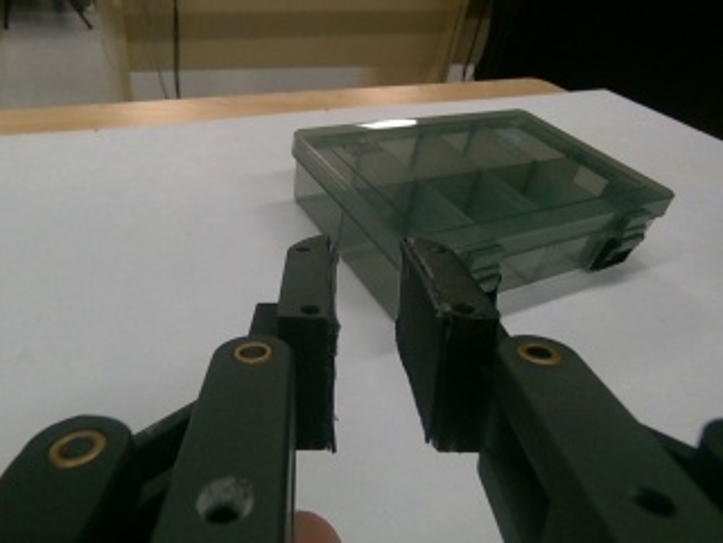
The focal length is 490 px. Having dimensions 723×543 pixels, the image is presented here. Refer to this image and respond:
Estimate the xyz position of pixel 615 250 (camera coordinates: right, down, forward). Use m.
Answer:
(0.149, -0.013, 0.304)

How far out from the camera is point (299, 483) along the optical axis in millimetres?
178

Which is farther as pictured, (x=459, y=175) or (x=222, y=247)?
(x=459, y=175)

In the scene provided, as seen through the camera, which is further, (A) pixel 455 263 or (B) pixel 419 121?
(B) pixel 419 121

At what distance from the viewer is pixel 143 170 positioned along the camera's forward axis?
32.3cm

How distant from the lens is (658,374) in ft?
0.843

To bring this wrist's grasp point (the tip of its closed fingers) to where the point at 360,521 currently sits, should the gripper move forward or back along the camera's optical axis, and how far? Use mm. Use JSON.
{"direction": "forward", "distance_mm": 60}

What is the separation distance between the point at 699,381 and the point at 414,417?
15.3cm

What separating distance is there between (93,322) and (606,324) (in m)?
0.265

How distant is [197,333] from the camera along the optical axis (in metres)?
0.222

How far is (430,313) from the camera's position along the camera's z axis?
0.277 ft

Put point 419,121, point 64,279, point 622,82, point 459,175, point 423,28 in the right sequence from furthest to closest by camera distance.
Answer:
point 423,28 → point 622,82 → point 419,121 → point 459,175 → point 64,279

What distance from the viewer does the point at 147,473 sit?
0.205 ft

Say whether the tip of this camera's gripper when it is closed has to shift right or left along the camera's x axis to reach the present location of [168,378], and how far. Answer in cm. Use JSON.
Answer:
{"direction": "left", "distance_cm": 8.1}

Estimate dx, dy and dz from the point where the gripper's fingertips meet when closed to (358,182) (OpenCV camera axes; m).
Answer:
(-0.002, -0.051, 0.158)

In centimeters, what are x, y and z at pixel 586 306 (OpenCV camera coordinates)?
(12.7, 2.0, 29.0)

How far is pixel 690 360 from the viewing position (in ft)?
0.885

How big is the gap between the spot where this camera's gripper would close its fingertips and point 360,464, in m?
0.105

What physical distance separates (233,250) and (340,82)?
7.371 ft

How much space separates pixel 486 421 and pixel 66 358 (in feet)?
0.617

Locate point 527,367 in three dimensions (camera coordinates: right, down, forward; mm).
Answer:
(24, 14, 73)

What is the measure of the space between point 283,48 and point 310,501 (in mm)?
1627

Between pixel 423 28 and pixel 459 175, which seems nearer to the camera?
pixel 459 175

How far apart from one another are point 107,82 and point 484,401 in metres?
2.548

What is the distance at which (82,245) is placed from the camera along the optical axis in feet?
0.838

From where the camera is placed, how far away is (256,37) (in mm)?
1503

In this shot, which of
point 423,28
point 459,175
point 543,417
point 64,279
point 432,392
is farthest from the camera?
point 423,28
